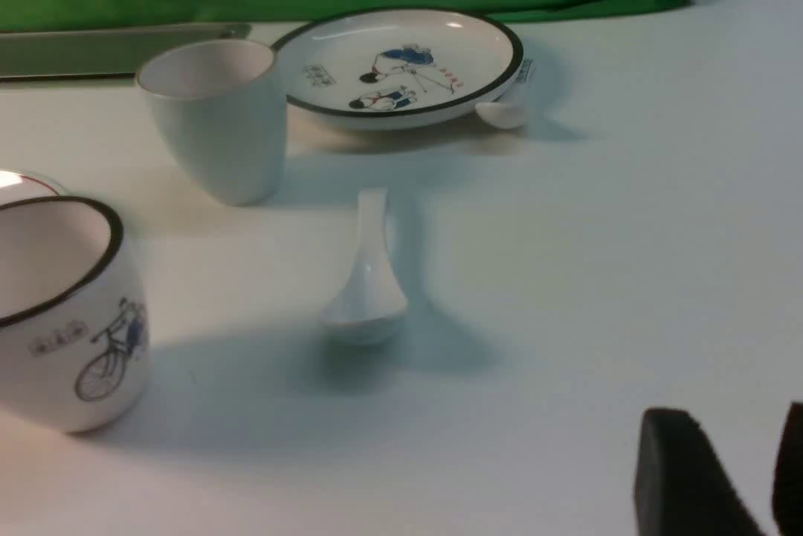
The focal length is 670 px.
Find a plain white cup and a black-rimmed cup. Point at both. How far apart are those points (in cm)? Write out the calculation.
Plain white cup: pixel (215, 119), depth ≈ 34.5 cm
Black-rimmed cup: pixel (59, 313), depth ≈ 22.0 cm
Gap in the image plane ≈ 9.2 cm
Depth gap = 34.5 − 22.0 = 12.5 cm
Straight-line distance = √(gap in the image plane² + depth gap²) = √(9.2² + 12.5²) = 15.5 cm
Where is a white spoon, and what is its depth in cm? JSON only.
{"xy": [368, 275], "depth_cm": 34.3}
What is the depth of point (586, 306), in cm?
32.4
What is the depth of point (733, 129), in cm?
44.4
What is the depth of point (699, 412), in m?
0.28
